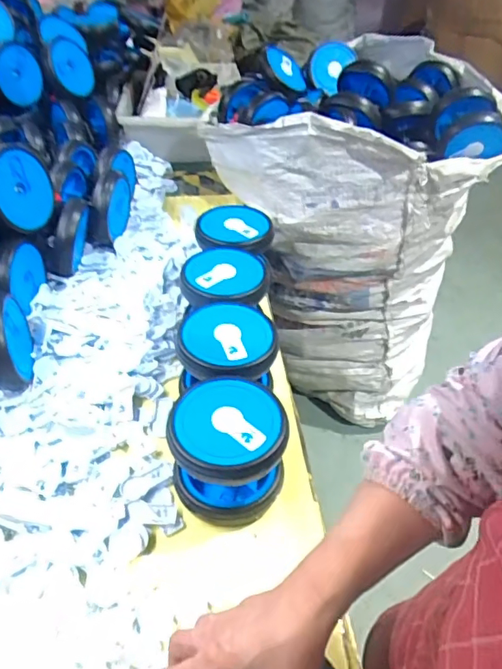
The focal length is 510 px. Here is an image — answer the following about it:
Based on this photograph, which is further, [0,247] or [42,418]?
[0,247]

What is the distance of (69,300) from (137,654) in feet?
1.791

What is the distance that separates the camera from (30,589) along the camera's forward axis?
1.737 feet

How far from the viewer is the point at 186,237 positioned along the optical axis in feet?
3.301

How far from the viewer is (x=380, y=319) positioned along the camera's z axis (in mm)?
1315

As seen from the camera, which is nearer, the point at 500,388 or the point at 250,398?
the point at 500,388

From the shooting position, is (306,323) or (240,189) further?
(306,323)

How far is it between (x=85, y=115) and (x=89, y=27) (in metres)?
0.269

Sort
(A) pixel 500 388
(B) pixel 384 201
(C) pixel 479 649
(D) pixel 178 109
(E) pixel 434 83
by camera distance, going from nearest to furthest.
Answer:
(C) pixel 479 649, (A) pixel 500 388, (B) pixel 384 201, (E) pixel 434 83, (D) pixel 178 109

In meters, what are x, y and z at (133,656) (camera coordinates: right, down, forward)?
(-0.113, 0.310, 0.488)

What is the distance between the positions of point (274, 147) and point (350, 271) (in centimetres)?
31.9

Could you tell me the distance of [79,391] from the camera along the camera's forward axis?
69.4 cm

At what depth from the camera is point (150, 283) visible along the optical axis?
0.893 meters

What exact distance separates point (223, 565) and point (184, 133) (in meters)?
1.047

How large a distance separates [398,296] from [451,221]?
0.699ft

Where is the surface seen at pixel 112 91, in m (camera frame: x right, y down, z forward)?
(-0.354, -0.620, 1.293)

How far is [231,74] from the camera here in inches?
61.29

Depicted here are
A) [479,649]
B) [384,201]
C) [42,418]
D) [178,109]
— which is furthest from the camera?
[178,109]

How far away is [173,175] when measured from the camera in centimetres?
126.7

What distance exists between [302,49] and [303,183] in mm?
1849

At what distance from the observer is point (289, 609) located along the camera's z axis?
0.337 meters

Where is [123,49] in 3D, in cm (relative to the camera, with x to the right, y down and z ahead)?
(-36.0, -80.3, 143.0)

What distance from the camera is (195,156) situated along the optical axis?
52.58 inches
